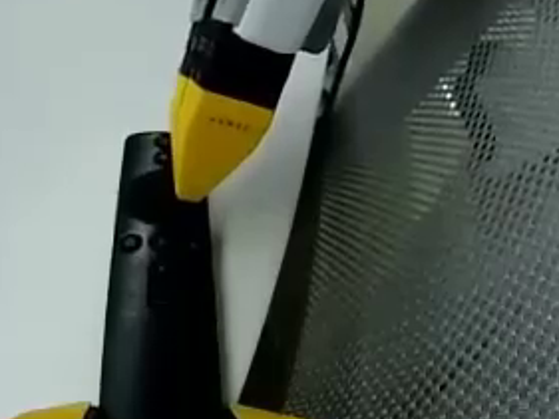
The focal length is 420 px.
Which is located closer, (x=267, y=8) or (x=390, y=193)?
(x=267, y=8)

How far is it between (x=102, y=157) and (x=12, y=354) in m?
0.111

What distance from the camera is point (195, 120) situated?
12.7 cm

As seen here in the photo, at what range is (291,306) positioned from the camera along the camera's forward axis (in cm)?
16.6

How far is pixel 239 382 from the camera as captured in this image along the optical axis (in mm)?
133

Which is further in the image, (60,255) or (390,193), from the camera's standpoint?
(390,193)

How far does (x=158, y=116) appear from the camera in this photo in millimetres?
230

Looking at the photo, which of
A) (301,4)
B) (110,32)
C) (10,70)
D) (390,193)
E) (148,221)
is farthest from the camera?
(110,32)

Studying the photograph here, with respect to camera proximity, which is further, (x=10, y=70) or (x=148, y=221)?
(x=10, y=70)

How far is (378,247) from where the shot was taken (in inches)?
6.68

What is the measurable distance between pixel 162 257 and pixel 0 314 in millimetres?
72

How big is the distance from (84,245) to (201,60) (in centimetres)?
9.5

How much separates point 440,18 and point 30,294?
0.227 meters

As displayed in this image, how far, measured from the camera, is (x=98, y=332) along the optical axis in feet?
0.457

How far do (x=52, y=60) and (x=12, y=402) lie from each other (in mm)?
243

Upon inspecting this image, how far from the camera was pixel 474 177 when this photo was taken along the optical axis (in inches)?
5.75

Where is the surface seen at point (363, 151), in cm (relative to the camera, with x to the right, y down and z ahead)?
(4.2, -2.7, 20.4)

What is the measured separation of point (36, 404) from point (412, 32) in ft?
0.783

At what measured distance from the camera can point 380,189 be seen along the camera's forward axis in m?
0.183

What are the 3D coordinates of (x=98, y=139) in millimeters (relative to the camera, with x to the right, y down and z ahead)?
(-96, -38, 208)

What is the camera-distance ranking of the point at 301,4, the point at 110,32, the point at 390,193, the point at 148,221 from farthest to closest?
1. the point at 110,32
2. the point at 390,193
3. the point at 148,221
4. the point at 301,4

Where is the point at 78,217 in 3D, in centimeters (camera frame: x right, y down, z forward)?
(-8.9, 0.4, 17.2)

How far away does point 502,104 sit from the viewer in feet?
0.467
